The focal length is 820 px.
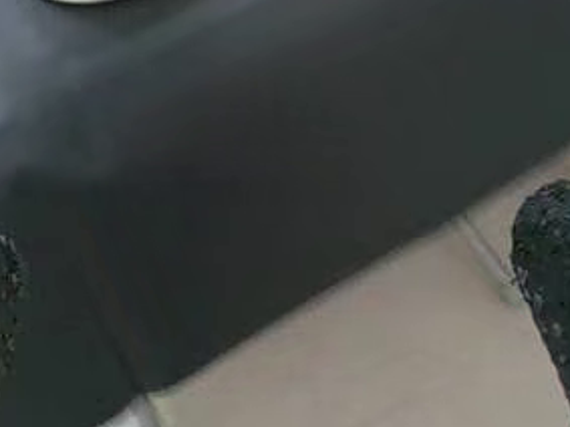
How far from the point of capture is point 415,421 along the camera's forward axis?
2.935 feet

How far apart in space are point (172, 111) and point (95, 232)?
0.122 ft

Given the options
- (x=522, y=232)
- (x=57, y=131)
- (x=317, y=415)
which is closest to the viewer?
(x=522, y=232)

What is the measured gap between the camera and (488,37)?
250 millimetres

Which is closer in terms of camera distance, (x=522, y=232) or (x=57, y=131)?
(x=522, y=232)

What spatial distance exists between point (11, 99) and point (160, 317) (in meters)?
0.075

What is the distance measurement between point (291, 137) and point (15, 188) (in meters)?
0.077

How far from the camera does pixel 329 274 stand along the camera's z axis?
257 millimetres

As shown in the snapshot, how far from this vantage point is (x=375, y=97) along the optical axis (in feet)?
0.780

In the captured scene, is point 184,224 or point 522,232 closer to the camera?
point 522,232

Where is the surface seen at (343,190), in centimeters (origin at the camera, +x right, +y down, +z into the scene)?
(1.7, -0.7, 24.5)

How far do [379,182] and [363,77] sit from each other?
0.035 meters

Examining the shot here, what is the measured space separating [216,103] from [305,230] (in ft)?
0.170

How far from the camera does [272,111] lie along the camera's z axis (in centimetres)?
22.2

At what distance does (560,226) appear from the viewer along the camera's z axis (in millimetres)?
95

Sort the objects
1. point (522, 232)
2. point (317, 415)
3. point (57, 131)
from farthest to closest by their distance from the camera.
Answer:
point (317, 415) → point (57, 131) → point (522, 232)

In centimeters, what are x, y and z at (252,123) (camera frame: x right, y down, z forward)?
(-0.9, -2.4, 22.0)

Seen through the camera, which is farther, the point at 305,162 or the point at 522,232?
the point at 305,162

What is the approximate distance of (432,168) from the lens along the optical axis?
26.0cm

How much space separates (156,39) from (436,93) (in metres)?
0.089

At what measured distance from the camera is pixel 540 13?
0.842 feet

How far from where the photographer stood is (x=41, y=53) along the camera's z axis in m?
0.206

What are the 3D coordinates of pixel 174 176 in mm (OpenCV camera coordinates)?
(-29, -10, 214)
